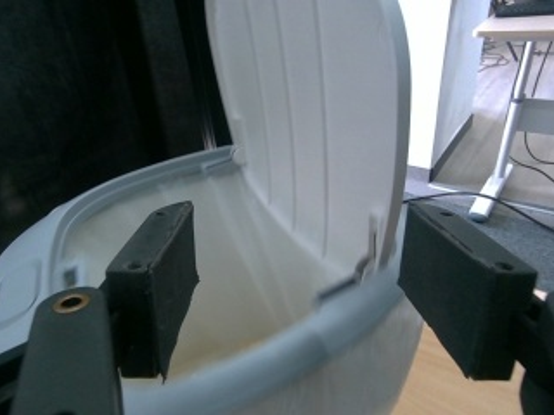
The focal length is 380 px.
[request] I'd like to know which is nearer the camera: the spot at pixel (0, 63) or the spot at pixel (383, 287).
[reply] spot at pixel (383, 287)
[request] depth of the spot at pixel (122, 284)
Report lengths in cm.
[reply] 7
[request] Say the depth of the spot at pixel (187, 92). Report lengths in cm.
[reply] 161
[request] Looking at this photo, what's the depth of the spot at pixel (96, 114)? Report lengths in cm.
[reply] 135
